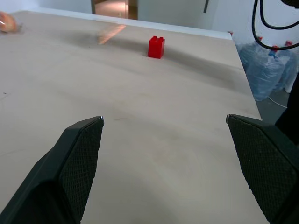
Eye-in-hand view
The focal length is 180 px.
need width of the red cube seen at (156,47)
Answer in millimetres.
35
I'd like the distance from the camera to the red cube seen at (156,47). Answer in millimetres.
418
